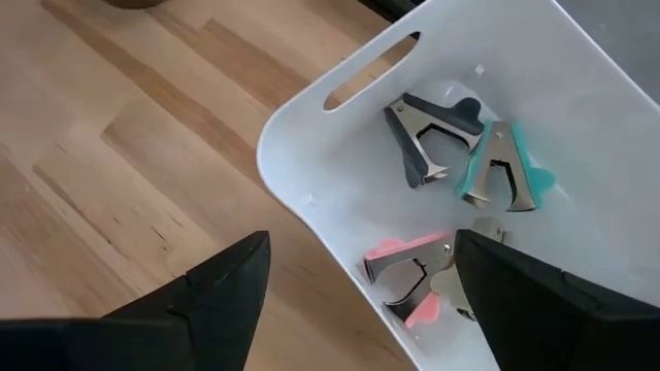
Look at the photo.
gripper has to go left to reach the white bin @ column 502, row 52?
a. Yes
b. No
b.

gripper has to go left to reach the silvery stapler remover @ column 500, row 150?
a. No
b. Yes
a.

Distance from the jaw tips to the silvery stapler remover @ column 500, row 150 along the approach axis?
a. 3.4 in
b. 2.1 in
a.

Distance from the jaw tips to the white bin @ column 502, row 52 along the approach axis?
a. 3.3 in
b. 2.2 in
a.

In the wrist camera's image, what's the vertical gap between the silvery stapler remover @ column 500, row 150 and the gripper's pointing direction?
up: 0.3 in

